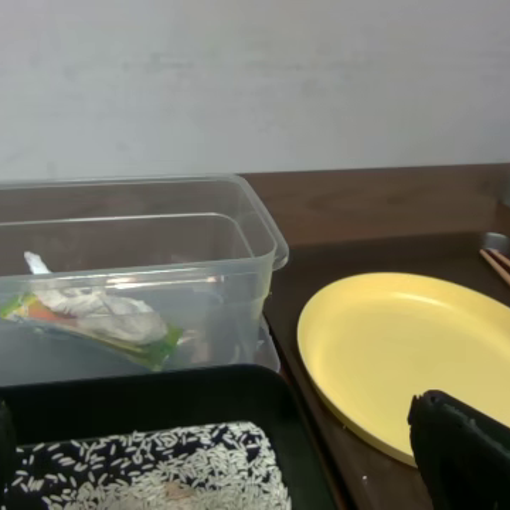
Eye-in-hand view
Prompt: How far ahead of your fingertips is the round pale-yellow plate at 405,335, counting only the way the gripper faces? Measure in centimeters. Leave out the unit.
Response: 21.9

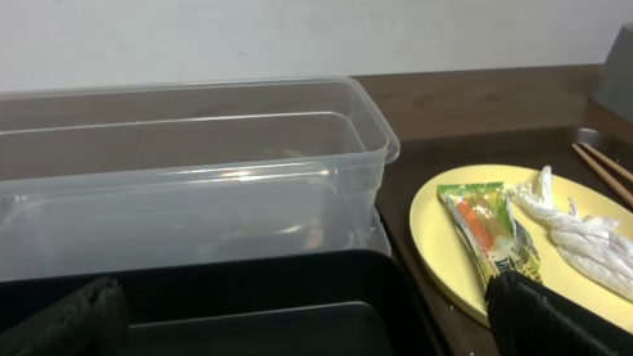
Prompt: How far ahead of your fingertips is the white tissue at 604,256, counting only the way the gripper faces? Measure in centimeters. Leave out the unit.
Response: 15.5

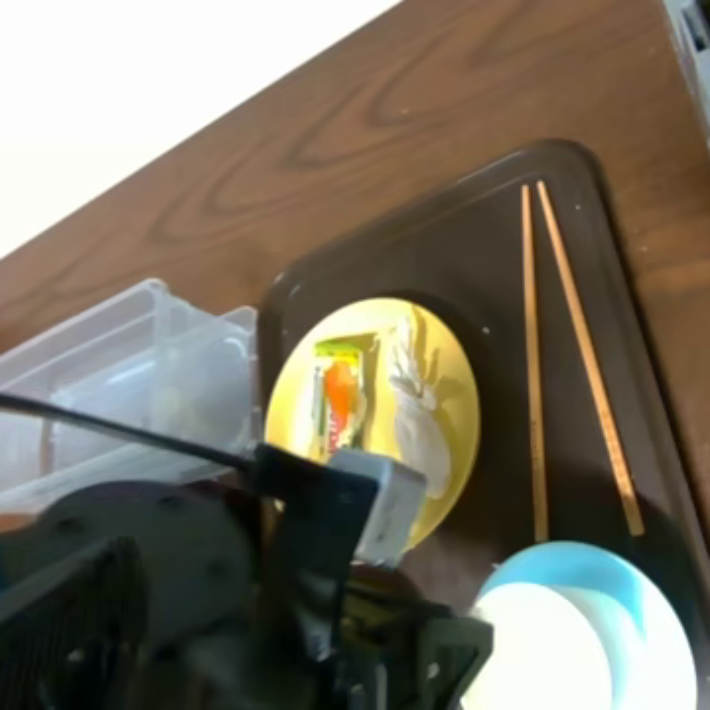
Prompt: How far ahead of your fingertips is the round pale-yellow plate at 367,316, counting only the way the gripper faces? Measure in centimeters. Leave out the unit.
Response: 37.1

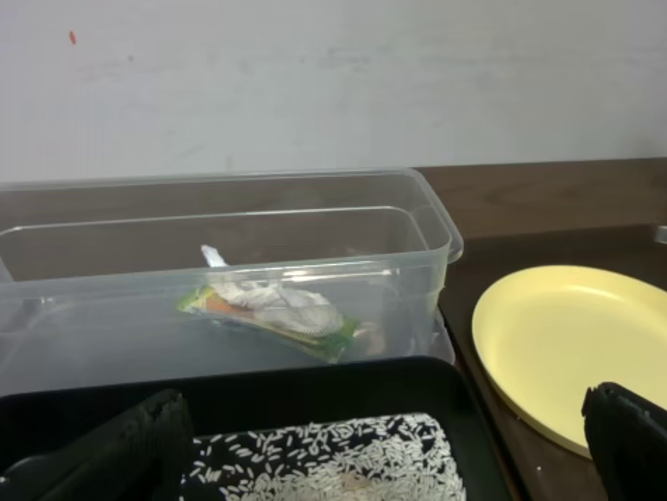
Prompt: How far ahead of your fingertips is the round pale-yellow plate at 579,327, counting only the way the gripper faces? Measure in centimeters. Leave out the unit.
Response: 21.9

